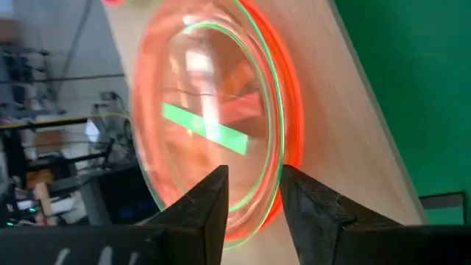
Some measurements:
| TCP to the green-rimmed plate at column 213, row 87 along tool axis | 62 mm |
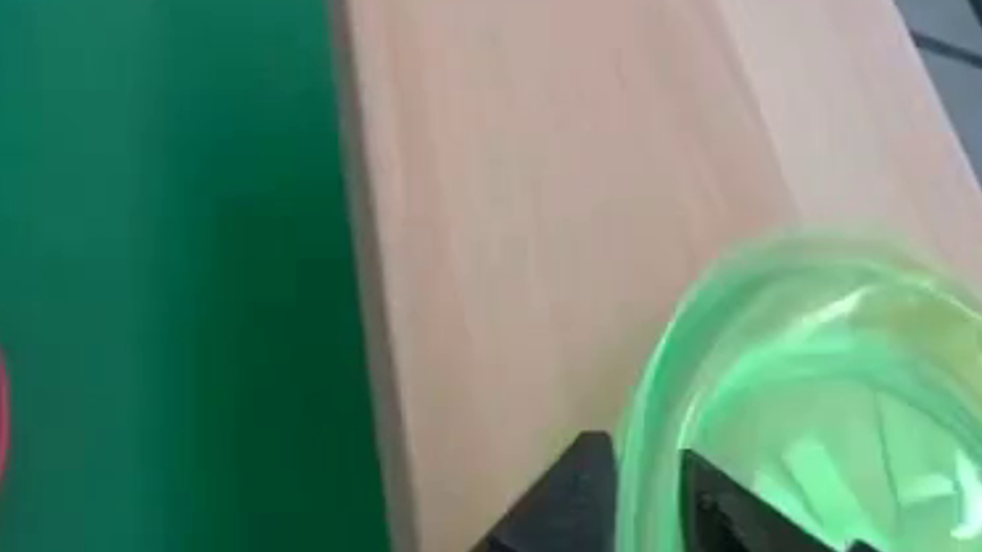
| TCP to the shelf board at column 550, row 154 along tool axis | 73 mm |
